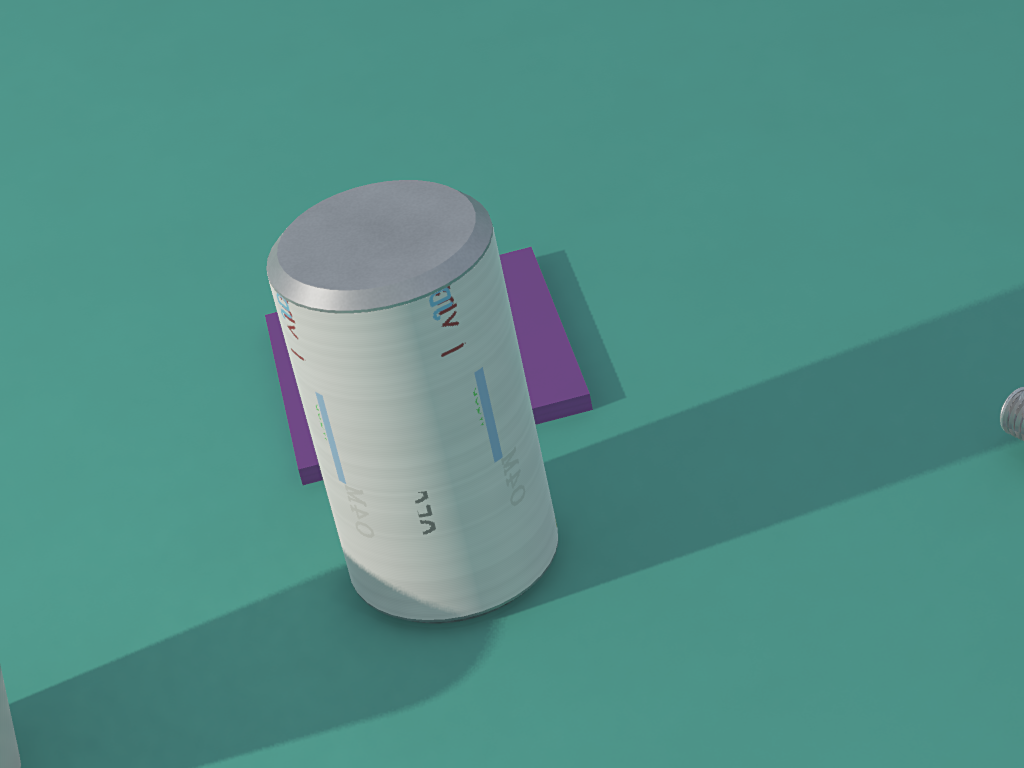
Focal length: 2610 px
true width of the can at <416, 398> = 0.065 m.
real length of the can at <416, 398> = 0.133 m.
